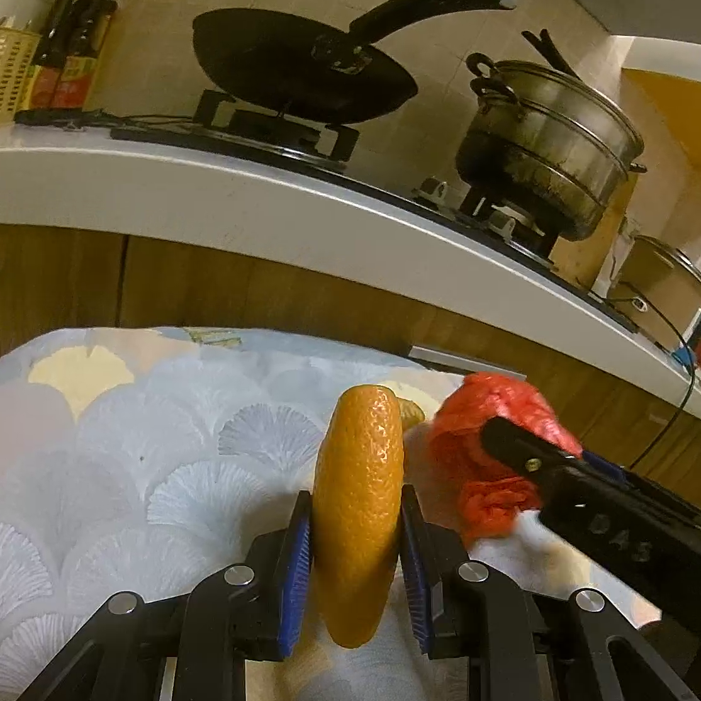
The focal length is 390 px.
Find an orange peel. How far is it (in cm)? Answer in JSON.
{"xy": [358, 511], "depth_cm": 10.0}
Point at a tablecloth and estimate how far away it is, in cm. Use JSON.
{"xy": [44, 493], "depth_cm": 11.1}
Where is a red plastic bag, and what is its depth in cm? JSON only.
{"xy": [461, 438], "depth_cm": 18.0}
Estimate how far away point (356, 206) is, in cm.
22.1
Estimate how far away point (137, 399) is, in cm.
16.1
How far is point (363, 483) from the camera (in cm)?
10.3
